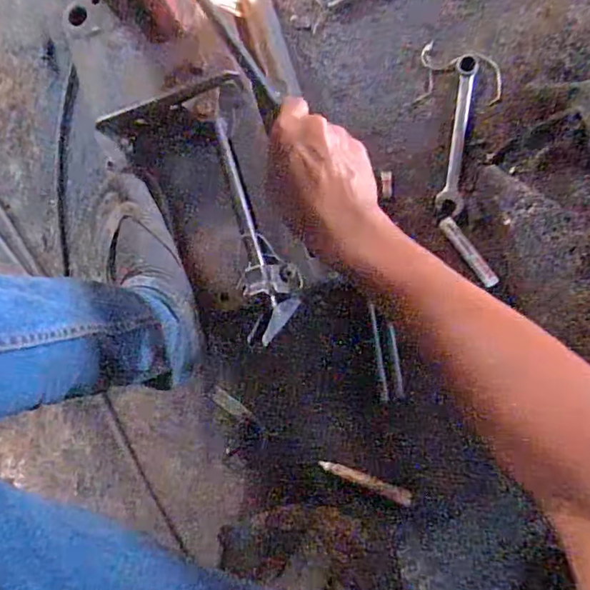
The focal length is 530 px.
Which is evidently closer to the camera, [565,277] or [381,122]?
[565,277]

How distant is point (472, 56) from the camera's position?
0.670 m

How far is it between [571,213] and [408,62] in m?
0.277

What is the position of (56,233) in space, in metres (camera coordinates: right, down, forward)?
(-0.343, -0.088, 0.769)

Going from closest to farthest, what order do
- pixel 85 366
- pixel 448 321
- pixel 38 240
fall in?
pixel 448 321, pixel 85 366, pixel 38 240

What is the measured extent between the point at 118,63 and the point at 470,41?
0.452 meters

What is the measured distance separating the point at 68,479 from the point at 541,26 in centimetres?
87.4

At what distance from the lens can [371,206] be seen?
38.6 centimetres

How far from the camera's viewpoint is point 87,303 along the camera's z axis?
454mm

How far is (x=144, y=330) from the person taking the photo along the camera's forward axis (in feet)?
1.661

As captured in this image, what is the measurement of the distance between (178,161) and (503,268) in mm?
404

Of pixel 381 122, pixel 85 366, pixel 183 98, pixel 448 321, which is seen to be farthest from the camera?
pixel 381 122

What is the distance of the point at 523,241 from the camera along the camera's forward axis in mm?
614

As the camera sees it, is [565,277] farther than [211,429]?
No

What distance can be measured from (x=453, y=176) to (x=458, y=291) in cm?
34.2

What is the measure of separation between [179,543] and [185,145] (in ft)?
1.676

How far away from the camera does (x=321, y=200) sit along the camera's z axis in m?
0.385

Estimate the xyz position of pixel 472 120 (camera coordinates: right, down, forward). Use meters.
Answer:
(0.221, -0.217, 0.665)

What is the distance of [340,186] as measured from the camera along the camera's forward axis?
1.265ft

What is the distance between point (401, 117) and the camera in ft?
2.243

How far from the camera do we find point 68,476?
763mm

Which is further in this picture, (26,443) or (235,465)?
(26,443)

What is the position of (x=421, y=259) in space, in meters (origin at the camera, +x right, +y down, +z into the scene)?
(0.089, -0.025, 0.375)
